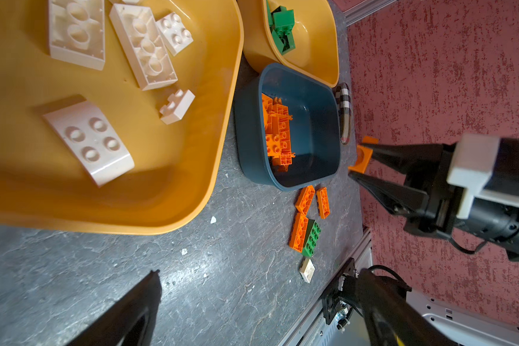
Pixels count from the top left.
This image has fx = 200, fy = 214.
Input: Work out how far left or right the orange brick at (x=301, y=221) is from the claw. Tell me briefly.
Output: For the orange brick at (x=301, y=221): 8.5 cm right.
Input: how far is the orange brick at (x=301, y=221) in front of gripper along the direction its pointing
Tell me briefly.
Output: 24.5 cm from the fingertips.
